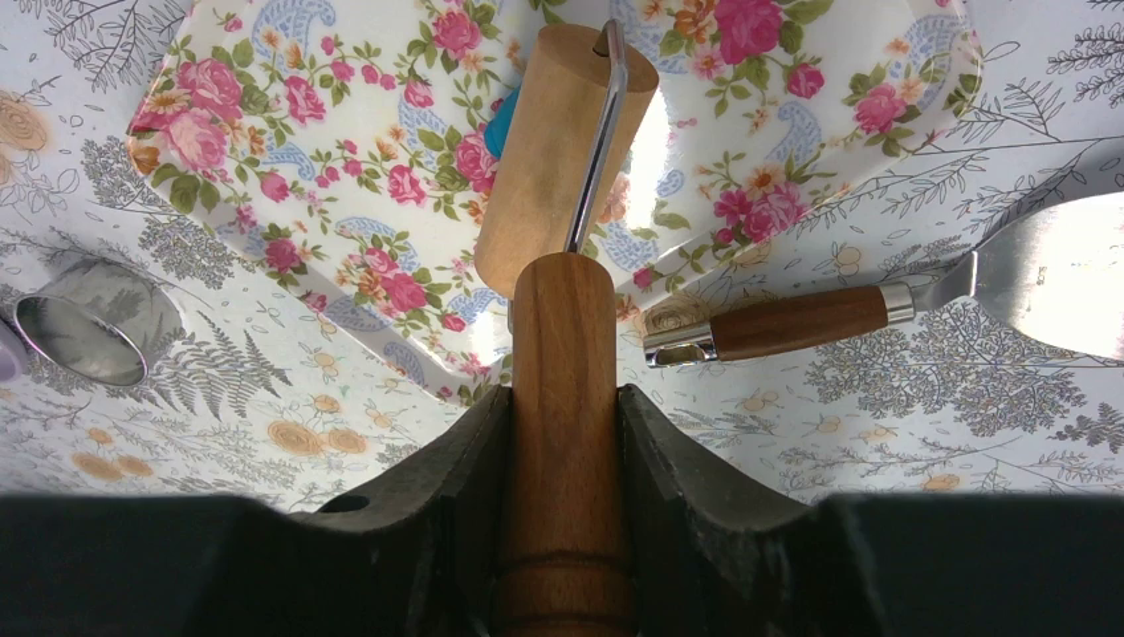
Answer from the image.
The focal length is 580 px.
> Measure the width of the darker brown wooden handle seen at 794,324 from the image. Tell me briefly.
Looks like 0.024 m.
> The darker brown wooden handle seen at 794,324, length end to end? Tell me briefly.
Roughly 0.077 m.
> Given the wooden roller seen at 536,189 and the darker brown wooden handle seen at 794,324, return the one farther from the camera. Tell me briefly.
The darker brown wooden handle, I'd say.
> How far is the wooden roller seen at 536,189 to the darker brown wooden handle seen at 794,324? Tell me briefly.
About 0.148 m apart.
